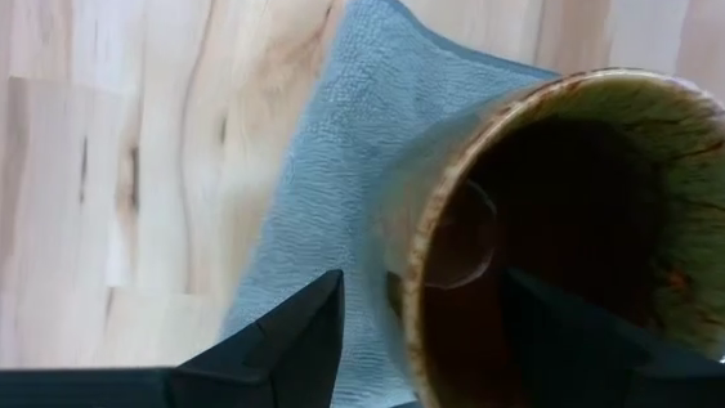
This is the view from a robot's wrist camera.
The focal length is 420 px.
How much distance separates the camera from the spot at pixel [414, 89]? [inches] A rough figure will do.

7 in from the camera.

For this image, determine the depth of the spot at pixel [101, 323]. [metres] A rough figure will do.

Estimated at 0.19 m.

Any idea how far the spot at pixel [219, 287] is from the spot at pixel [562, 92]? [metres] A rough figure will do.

My estimate is 0.17 m.

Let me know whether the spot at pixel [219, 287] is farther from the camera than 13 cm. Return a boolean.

true

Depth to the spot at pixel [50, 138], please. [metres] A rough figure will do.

0.18 m.

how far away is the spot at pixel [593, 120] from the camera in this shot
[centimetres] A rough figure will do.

About 12 cm from the camera.

